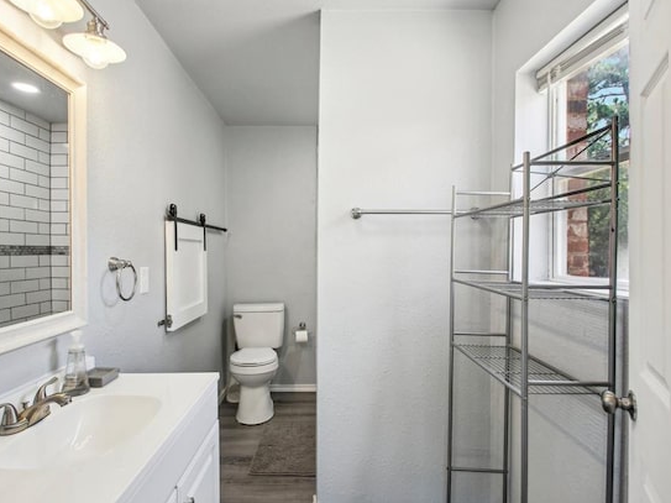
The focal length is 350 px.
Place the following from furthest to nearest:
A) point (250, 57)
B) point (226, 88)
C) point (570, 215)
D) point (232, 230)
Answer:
point (232, 230), point (226, 88), point (250, 57), point (570, 215)

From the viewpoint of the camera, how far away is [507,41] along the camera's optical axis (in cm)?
159

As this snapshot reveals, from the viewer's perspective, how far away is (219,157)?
2911 millimetres

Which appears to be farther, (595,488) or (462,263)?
(462,263)

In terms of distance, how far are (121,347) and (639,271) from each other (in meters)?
1.67

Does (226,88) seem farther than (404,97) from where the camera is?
Yes

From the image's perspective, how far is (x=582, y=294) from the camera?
3.67 ft

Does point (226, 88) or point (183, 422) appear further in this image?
point (226, 88)

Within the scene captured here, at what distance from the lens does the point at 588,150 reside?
128cm

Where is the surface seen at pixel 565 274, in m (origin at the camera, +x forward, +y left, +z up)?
(1.39, -0.87, -0.09)

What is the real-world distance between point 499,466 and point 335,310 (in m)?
1.02

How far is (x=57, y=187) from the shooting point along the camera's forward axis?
1074 mm

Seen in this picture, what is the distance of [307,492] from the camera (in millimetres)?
1826

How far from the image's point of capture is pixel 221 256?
3.00m

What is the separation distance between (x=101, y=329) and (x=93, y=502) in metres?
0.84

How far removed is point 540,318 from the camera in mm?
1360

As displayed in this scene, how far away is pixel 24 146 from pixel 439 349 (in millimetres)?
1751

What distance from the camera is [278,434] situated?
2381mm

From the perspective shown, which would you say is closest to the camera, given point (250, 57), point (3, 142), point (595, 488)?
point (3, 142)

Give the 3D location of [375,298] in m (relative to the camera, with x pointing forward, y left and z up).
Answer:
(1.67, -0.18, -0.22)

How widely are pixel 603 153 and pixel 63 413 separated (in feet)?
6.03

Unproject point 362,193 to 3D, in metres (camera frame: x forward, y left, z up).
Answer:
(1.66, -0.12, 0.27)

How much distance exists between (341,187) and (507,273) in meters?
0.83
